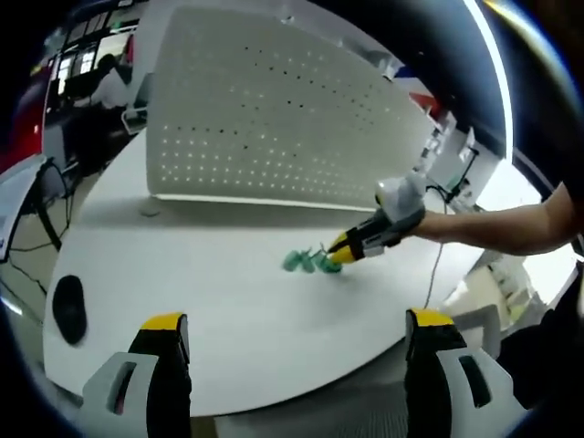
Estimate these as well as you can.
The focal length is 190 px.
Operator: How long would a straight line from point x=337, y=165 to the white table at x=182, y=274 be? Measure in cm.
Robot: 39.1 cm
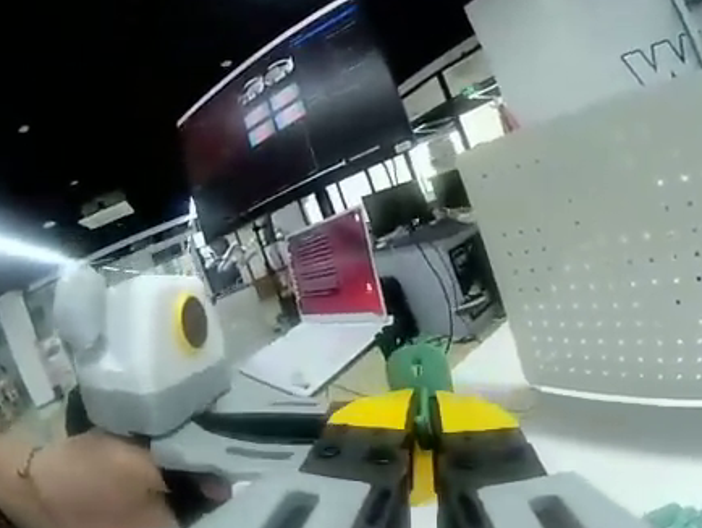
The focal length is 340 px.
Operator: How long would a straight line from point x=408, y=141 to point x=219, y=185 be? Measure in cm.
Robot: 48.2 cm
